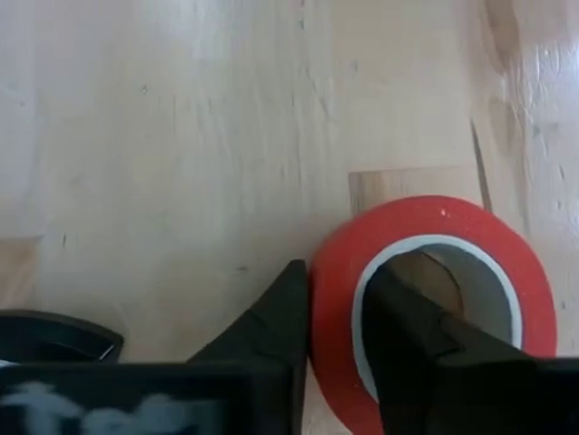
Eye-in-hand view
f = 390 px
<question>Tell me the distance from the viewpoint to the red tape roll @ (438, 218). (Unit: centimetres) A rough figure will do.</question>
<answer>around 10 centimetres</answer>
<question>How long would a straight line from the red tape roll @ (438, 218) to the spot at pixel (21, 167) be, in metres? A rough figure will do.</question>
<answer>around 0.11 metres</answer>
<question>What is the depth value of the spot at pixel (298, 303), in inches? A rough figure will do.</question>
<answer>around 3 inches</answer>
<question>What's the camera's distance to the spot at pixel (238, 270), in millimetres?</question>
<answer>around 111 millimetres</answer>
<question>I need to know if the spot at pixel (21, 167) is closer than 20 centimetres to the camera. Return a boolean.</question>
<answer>true</answer>
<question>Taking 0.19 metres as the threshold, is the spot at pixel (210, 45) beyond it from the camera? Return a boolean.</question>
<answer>false</answer>
